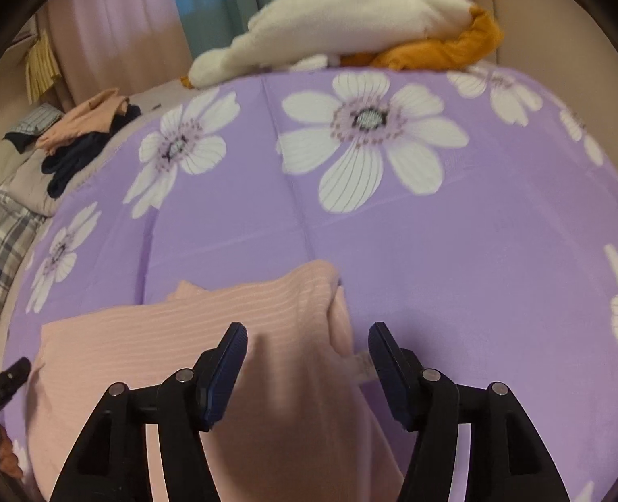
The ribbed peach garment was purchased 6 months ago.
distance camera point <268, 286>
The depth is 6.9 in.
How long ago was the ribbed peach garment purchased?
The ribbed peach garment was purchased 6 months ago.
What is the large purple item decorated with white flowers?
It is a floral bed covering.
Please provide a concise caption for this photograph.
A black gripper is positioned above fabric items on a bed.
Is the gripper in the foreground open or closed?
It is open.
Which of these two is further from the camera: the small white label at <361, 366>, point <264, 140>?
My answer is point <264, 140>.
